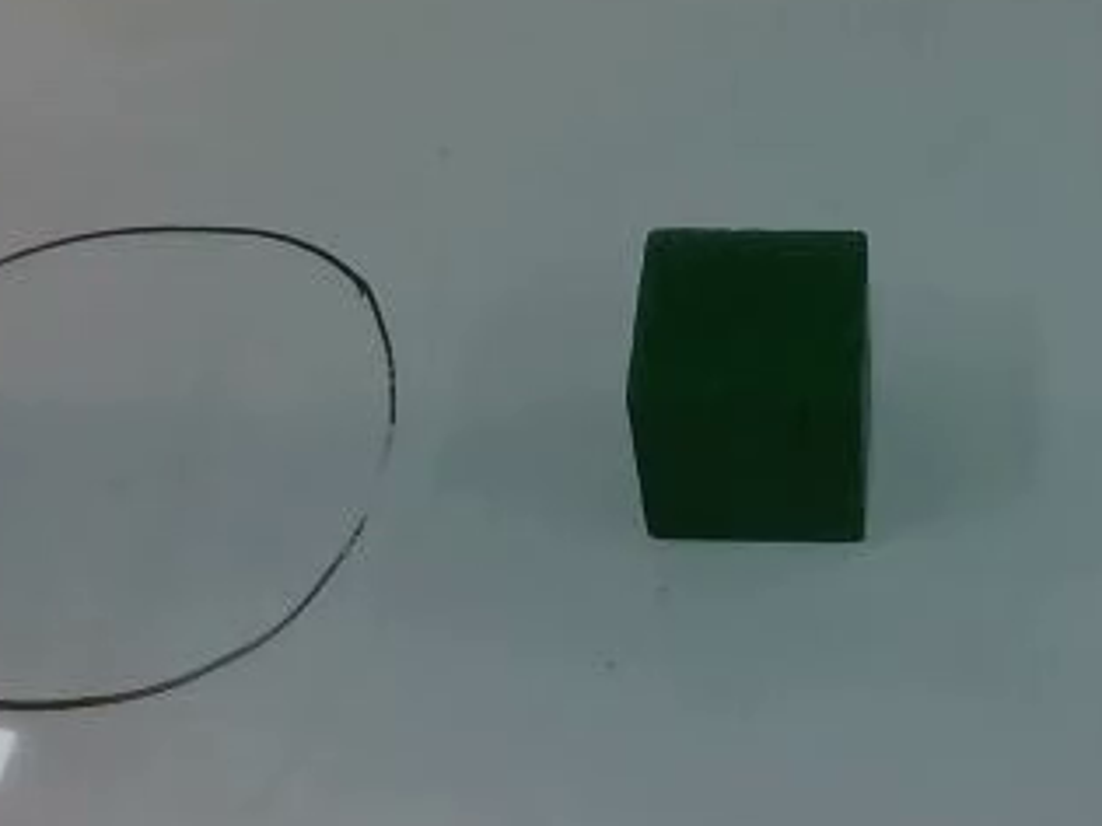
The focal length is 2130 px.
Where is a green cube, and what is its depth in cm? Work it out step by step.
Position in the image: (753, 362)
Edges: (746, 232), (746, 540)
Apparent size = 540 - 232 = 308 px
Actual size ≈ 6.7 cm
Depth = focal length · actual size / apparent size = 2130 · 6.7 / 308 = 46.3 cm
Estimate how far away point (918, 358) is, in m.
0.500
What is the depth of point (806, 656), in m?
0.449
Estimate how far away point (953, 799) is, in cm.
42.5
